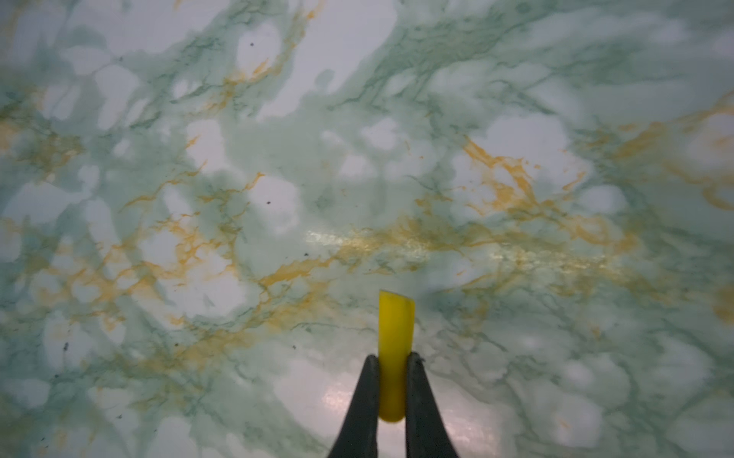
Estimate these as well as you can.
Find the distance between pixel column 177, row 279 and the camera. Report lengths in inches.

6.2 inches, roughly.

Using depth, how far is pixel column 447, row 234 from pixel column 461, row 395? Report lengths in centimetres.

Looks like 6.9 centimetres.

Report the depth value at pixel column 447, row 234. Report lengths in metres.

I'd say 0.113 metres.

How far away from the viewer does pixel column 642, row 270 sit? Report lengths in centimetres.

9.5 centimetres.

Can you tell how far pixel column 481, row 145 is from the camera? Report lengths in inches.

Looks like 4.2 inches.

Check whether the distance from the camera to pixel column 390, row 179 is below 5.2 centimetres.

Nope.

